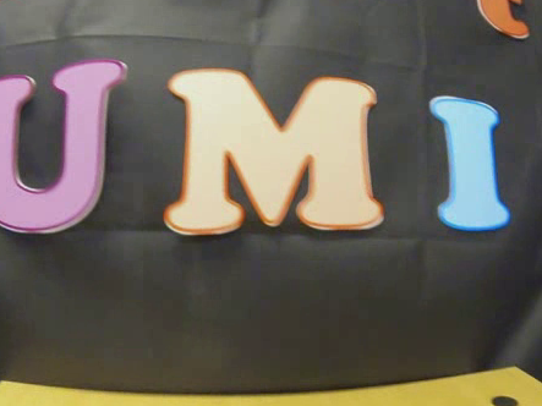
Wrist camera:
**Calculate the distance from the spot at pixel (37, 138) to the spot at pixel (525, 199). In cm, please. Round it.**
It's about 91 centimetres.

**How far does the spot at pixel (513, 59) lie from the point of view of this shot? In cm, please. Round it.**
The spot at pixel (513, 59) sits about 69 centimetres away.

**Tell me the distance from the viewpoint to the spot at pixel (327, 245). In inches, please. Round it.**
Depth: 24 inches.

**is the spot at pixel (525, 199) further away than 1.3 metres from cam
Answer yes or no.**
No

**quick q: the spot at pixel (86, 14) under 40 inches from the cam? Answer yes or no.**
Yes

